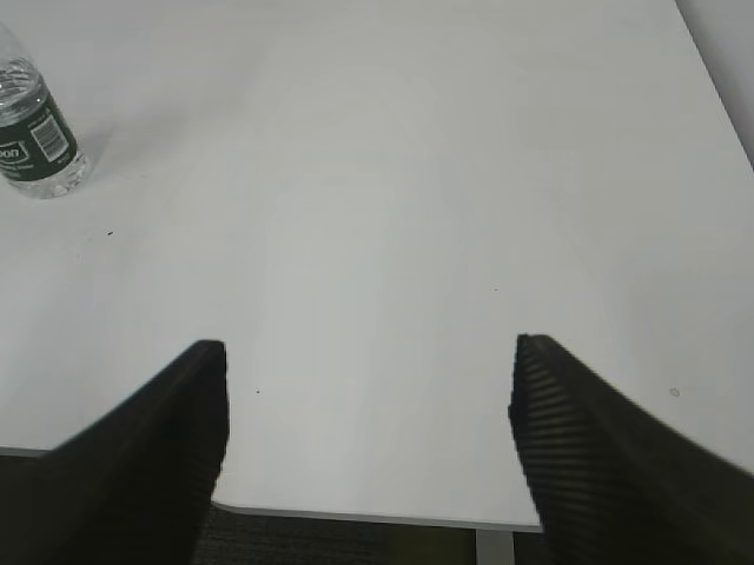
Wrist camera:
**Question:** The bottle: still ahead of the fingertips after they advance 21 in in the direction they face?
A. Yes B. No
**Answer:** B.

**Question:** Does the bottle sit on the left-hand side of the gripper in this picture?
A. No B. Yes
**Answer:** B.

